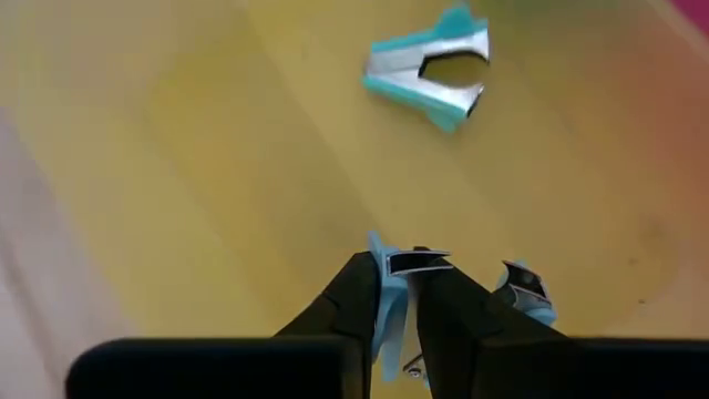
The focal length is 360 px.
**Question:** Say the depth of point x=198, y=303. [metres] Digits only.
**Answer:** 0.183

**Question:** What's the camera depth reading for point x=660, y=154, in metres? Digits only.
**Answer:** 0.152

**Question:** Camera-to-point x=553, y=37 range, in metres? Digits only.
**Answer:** 0.164

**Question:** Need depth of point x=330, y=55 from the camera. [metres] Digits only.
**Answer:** 0.183

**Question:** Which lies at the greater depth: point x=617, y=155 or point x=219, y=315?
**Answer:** point x=219, y=315

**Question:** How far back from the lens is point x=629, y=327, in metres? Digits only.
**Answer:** 0.149

